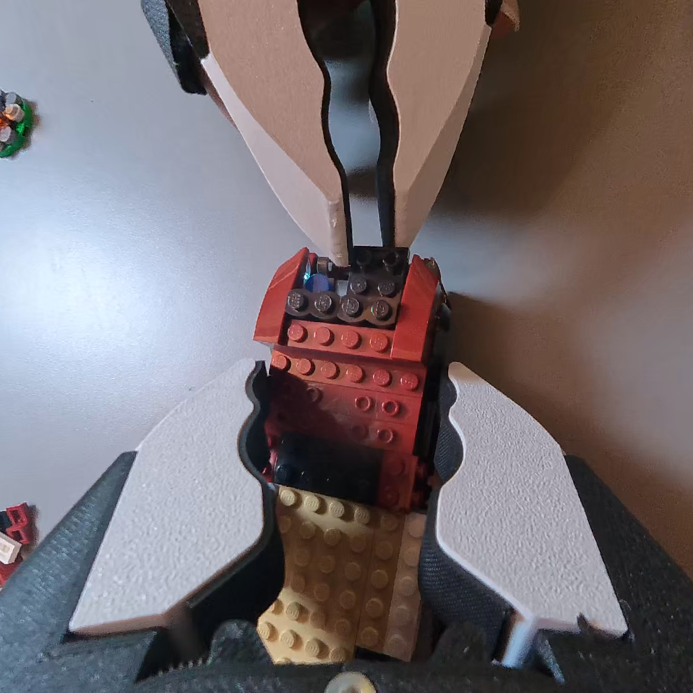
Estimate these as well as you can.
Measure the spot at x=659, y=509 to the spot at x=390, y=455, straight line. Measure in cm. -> 8 centimetres
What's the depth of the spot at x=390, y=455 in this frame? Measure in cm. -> 12 centimetres
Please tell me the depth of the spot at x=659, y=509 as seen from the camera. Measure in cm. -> 12 centimetres
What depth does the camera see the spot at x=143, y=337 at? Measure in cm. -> 19 centimetres
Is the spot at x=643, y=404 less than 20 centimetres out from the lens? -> yes
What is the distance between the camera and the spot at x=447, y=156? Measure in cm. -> 12 centimetres
